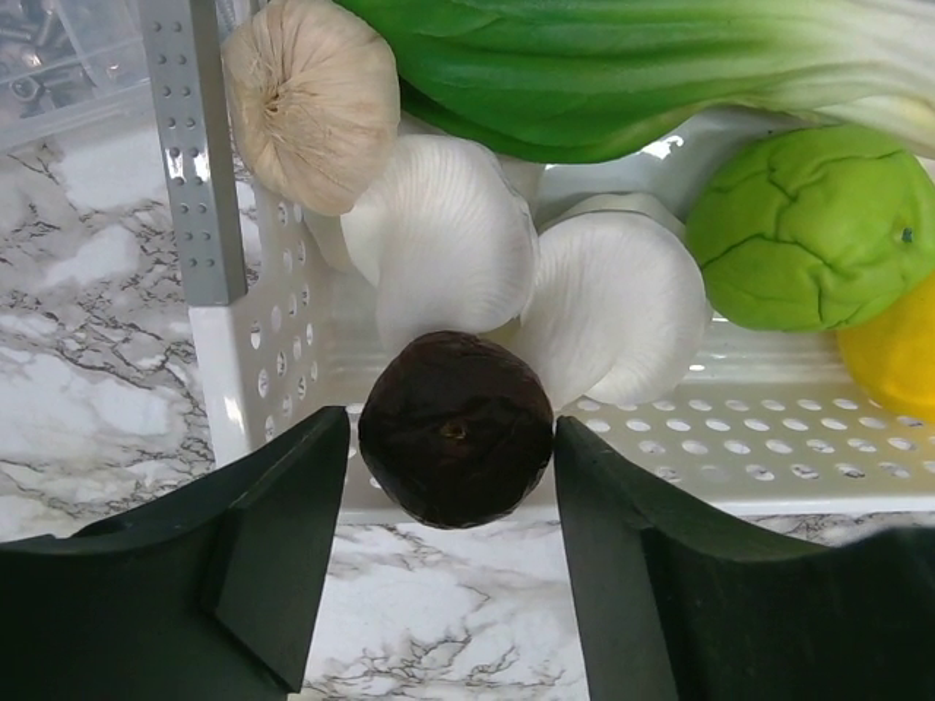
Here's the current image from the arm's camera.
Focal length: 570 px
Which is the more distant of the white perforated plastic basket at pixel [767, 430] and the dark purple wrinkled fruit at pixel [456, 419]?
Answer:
the white perforated plastic basket
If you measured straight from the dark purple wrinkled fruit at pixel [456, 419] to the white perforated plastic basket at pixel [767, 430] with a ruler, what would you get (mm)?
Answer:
roughly 137 mm
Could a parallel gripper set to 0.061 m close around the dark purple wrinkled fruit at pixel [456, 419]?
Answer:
yep
